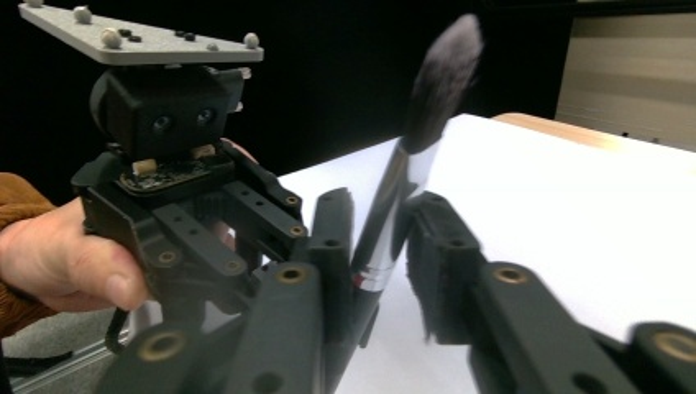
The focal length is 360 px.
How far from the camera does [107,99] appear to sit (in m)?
0.133

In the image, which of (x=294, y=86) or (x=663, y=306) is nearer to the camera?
(x=663, y=306)

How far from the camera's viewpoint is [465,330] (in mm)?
79

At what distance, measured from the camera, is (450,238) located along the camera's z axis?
0.077 metres

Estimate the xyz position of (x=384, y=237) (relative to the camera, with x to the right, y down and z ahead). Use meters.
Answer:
(0.010, 0.010, 0.090)

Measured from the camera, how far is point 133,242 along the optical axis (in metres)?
0.129

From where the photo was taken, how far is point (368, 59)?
112.4 centimetres

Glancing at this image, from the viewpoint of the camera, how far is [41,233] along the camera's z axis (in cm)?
16.8

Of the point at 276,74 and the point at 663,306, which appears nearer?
the point at 663,306

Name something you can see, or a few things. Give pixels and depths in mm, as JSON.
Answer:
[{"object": "collar", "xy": [386, 222], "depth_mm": 89}]

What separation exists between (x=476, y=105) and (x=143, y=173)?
137.7 centimetres

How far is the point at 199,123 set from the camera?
0.504 feet

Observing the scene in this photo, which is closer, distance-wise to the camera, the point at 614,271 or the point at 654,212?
the point at 614,271

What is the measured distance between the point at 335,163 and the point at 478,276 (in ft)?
1.376

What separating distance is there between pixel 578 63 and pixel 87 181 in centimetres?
168.1

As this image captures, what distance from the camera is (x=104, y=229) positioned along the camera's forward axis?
140mm

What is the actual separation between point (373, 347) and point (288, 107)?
90.3 cm

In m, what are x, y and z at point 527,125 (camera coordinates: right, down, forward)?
(0.279, -0.110, 0.545)
